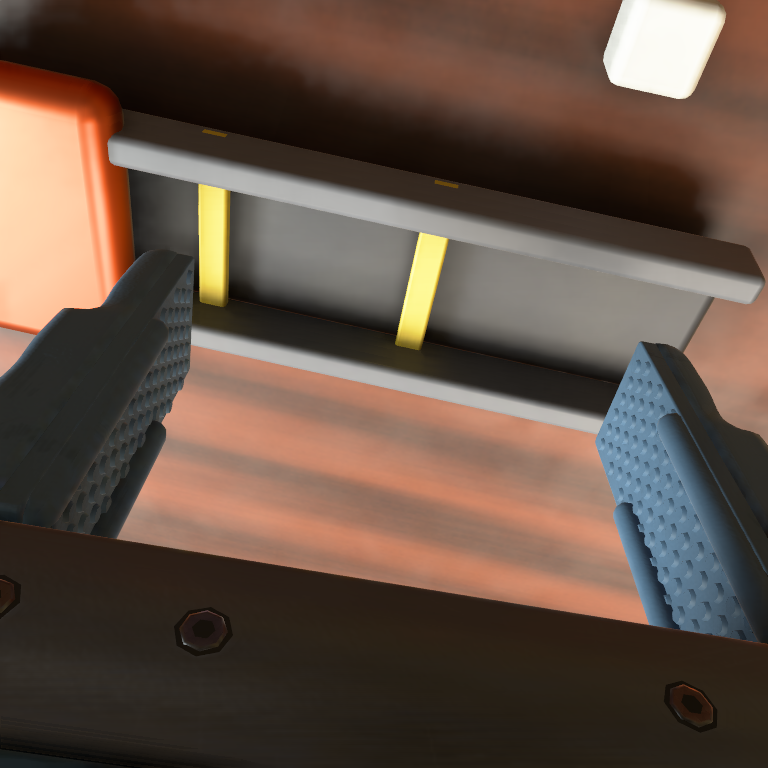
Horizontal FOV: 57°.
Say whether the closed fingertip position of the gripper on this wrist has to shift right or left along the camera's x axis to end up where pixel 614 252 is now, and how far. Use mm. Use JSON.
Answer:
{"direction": "right", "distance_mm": 50}

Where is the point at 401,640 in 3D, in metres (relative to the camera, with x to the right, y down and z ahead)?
(0.002, 0.023, 0.062)

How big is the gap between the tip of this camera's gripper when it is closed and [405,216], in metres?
0.038

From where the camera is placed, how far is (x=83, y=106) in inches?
6.37

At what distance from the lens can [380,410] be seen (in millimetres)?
258

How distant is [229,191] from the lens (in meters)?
0.188

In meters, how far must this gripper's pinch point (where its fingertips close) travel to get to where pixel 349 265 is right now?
0.058

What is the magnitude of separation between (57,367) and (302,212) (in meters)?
0.104

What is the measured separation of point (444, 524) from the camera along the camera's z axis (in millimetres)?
295

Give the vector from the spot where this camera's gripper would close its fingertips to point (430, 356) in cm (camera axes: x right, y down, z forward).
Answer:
(0.9, -0.2, 5.5)

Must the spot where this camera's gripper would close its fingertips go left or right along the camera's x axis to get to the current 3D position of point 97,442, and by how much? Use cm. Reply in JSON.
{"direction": "left", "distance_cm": 4.4}

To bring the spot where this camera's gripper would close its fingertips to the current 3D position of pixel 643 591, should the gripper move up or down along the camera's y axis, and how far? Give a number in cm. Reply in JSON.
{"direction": "down", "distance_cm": 4.2}

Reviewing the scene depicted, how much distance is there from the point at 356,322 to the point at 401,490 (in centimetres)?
9.5

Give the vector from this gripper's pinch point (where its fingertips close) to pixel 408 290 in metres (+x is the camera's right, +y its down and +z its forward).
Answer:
(0.002, -0.020, 0.044)

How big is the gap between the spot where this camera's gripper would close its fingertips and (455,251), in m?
0.053

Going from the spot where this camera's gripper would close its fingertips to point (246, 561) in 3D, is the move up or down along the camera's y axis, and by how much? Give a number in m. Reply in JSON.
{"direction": "down", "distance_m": 0.023}

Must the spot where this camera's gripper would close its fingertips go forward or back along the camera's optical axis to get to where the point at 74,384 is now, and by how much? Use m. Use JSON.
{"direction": "back", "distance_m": 0.054}

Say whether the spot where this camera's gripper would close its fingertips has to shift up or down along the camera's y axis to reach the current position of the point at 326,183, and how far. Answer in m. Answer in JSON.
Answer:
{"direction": "up", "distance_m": 0.042}

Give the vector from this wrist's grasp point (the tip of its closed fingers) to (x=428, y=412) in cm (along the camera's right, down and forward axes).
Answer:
(1.1, 1.7, 10.2)

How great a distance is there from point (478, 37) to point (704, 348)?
11.8 cm
